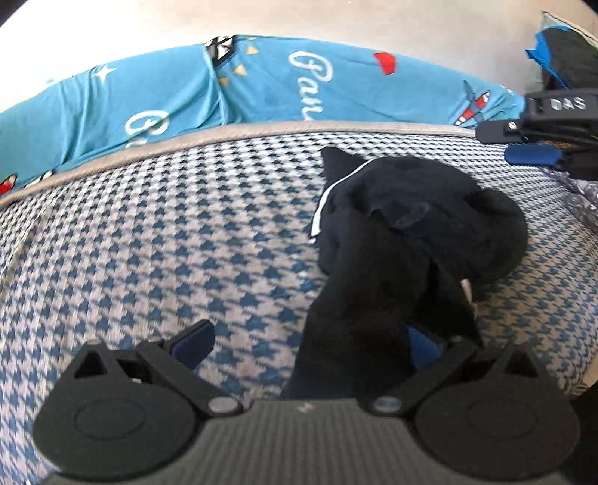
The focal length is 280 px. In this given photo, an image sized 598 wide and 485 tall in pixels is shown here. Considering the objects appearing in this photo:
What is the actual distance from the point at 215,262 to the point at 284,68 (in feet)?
1.231

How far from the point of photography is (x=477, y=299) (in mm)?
209

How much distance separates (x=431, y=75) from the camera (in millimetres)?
501

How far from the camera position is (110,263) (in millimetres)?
213

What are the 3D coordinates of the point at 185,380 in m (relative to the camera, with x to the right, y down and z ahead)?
(-0.034, 0.035, 0.068)

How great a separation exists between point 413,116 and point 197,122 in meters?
0.443

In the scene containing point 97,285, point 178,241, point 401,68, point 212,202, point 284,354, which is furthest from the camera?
point 401,68

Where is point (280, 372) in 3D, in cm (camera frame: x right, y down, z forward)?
(-1.5, 7.1, 16.1)

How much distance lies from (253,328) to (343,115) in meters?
0.443

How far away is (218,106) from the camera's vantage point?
395mm

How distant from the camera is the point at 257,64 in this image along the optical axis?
383mm

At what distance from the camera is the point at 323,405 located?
0.060 m

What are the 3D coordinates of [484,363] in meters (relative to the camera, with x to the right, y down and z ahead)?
(0.060, 0.036, 0.075)

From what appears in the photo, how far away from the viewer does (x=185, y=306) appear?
0.193 meters

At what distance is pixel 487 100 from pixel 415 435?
88.0 centimetres

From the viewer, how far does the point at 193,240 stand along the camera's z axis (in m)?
0.243

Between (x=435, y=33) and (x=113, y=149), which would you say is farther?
(x=435, y=33)

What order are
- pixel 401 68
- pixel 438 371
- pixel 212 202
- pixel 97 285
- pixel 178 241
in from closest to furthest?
1. pixel 438 371
2. pixel 97 285
3. pixel 178 241
4. pixel 212 202
5. pixel 401 68

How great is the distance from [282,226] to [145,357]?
20.1 centimetres

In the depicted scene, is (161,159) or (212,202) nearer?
(212,202)

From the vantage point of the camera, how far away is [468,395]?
0.185 ft

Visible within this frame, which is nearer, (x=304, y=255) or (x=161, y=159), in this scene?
(x=304, y=255)

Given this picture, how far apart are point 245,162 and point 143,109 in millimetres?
217
